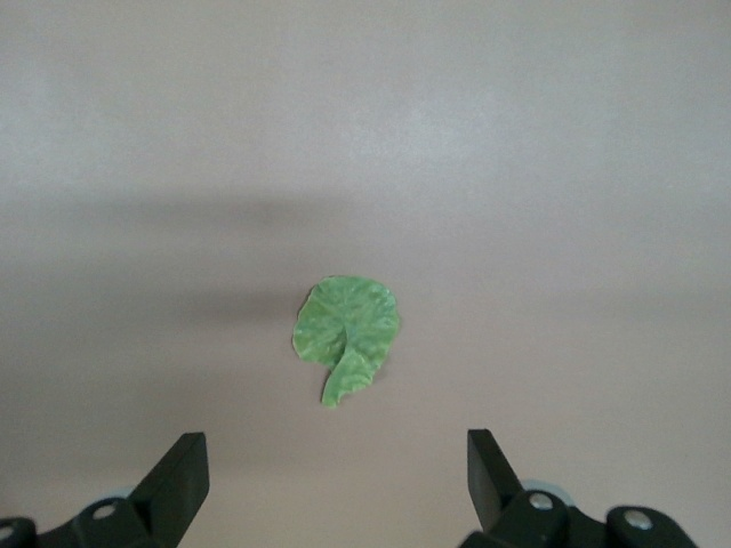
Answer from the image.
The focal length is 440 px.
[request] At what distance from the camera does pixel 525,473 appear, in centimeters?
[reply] 52.4 cm
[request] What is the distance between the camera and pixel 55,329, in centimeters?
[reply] 46.3 cm
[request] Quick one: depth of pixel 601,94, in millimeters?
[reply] 429 mm
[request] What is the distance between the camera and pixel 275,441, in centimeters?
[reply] 50.3 cm
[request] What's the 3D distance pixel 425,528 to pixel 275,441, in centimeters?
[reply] 21.5 cm
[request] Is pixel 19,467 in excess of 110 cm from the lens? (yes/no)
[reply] no
